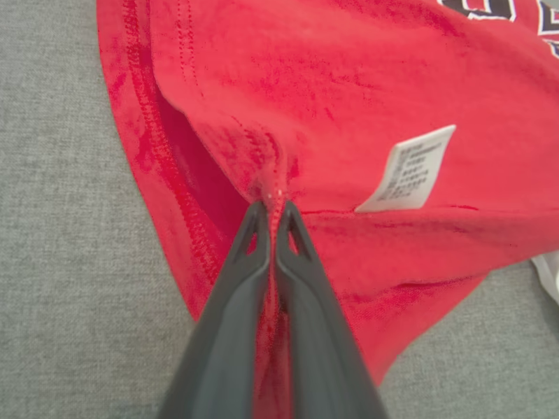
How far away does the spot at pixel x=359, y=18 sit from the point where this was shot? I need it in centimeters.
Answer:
17.5cm
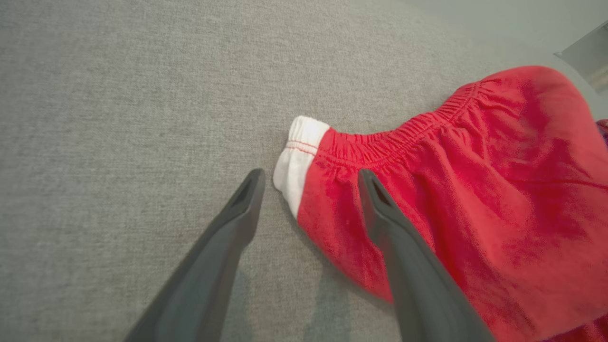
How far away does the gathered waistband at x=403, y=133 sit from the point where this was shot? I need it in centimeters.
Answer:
14.5cm
